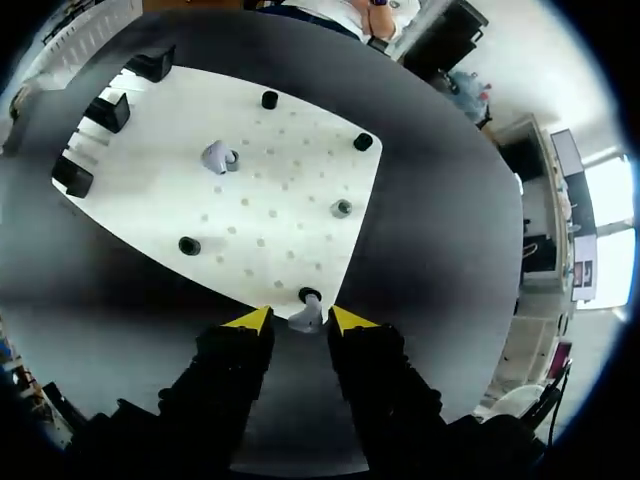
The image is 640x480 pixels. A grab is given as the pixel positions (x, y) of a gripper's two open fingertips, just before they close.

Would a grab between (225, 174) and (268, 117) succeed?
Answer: No

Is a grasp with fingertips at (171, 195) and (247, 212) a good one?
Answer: No

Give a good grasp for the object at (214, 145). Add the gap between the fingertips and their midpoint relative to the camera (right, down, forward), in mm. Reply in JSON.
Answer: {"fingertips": [[199, 157], [248, 178]], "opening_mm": 37, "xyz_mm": [-54, -41, 122]}

